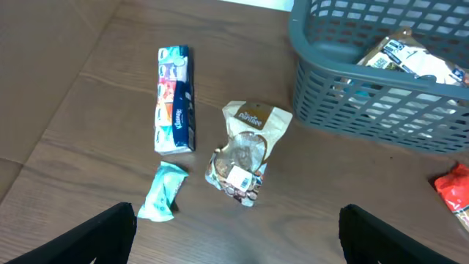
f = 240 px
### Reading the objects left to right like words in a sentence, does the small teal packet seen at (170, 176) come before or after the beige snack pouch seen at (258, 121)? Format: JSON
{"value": "before"}

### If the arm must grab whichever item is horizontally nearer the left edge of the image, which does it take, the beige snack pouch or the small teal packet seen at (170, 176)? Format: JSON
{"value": "the small teal packet"}

